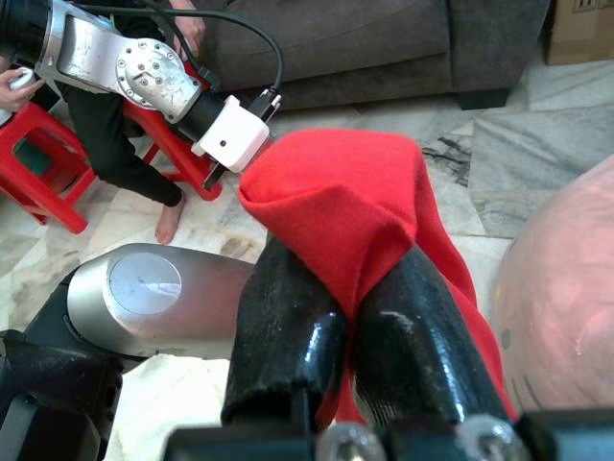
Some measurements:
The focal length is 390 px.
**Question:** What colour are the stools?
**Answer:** The stools are red.

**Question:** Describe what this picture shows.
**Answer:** A black gripper holds a piece of fabric above a marble-patterned floor, with another robot arm, a barefoot person, stools and a sofa nearby.

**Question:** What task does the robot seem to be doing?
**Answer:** Handling a piece of cloth.

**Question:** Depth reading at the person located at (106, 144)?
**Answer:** 104.6 centimeters

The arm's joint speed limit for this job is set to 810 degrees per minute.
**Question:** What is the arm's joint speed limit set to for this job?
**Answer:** It is set to 810 degrees per minute.

